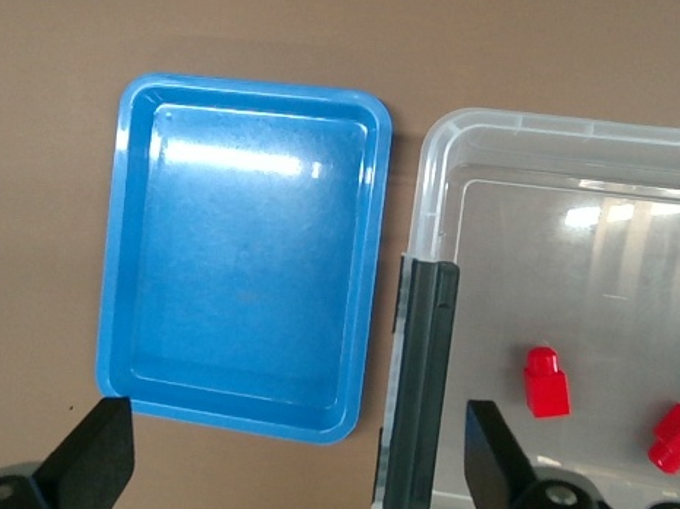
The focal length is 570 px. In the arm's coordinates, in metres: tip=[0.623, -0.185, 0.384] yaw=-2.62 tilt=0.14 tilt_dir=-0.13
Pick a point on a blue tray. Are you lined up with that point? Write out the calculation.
Blue tray: at (247, 197)
Going straight down, the gripper lands at: (369, 285)
Error right in the picture ~ -0.120 m
Error up in the picture ~ 0.084 m
Picture right, in the arm's axes = (cos(yaw), sin(yaw)) = (cos(-2.62), sin(-2.62)) = (-0.867, -0.498)
Picture up, in the arm's axes = (-sin(yaw), cos(yaw)) = (0.498, -0.867)
Move = error right * picture right + error up * picture up = -0.120 * (-0.867, -0.498) + 0.084 * (0.498, -0.867) = (0.146, -0.013) m
Target = tip + move = (0.623, -0.185) + (0.146, -0.013) = (0.769, -0.198) m
Length of the move = sqrt(0.146**2 + (-0.013)**2) = 0.147 m
Lined up (within 0.02 m)? 0.147 >= 0.02, so no
